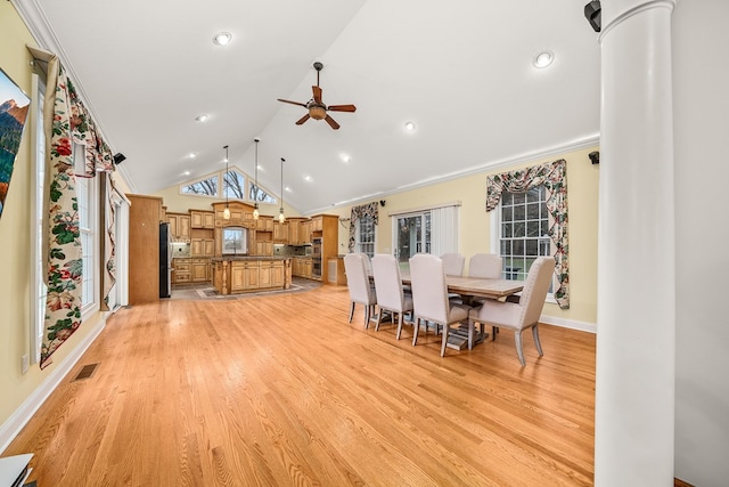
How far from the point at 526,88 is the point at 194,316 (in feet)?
18.4

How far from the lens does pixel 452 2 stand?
8.51 feet

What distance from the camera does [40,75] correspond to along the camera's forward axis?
1728 millimetres

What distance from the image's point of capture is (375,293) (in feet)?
12.4

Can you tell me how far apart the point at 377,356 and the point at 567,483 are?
64.9 inches

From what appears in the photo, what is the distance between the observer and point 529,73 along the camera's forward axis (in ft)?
9.91

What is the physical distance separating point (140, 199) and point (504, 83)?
6.42m

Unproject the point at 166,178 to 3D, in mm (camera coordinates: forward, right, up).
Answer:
(6957, -5144, 1690)

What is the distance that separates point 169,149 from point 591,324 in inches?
289

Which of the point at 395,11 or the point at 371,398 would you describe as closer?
the point at 371,398

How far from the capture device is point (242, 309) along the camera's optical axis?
470 centimetres

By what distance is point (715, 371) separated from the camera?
1.14 meters

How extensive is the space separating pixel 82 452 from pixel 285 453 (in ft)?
3.46

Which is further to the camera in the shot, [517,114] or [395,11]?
[517,114]

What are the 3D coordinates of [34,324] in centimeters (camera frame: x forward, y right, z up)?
(168, -207, -51)

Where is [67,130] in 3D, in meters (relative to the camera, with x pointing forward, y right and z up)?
(1.73, -1.92, 0.73)

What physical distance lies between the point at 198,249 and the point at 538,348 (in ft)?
29.5

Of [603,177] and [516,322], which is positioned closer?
[603,177]

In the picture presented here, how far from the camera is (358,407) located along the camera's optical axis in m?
1.81

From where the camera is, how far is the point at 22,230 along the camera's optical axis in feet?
5.22

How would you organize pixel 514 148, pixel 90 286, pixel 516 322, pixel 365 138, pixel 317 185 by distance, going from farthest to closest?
pixel 317 185 > pixel 365 138 > pixel 514 148 > pixel 90 286 > pixel 516 322

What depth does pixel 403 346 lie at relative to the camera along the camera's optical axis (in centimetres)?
296

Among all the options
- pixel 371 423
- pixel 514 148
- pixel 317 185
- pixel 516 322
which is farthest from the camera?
pixel 317 185
